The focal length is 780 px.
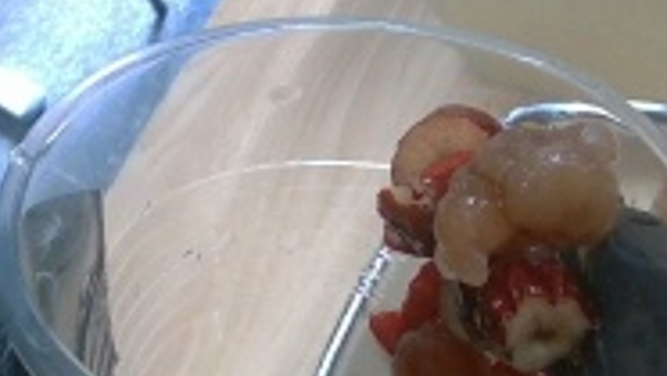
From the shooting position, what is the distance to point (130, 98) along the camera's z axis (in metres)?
0.101

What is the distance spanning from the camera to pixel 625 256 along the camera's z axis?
8.9cm

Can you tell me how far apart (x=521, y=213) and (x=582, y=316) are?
0.014m

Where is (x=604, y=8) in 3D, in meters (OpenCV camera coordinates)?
(0.082, -0.055, 0.250)

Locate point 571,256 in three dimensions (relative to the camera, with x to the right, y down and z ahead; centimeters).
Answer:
(2.7, 0.8, 9.1)

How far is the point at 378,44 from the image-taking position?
0.113 meters

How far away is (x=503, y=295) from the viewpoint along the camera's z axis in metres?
0.090

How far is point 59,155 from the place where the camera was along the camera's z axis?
0.091m

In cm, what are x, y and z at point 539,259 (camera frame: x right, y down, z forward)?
(2.3, 0.8, 9.1)

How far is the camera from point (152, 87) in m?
0.104

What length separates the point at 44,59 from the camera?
1.619 m

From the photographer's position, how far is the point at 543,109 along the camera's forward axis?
10.6 centimetres

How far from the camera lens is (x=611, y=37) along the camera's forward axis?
0.266m
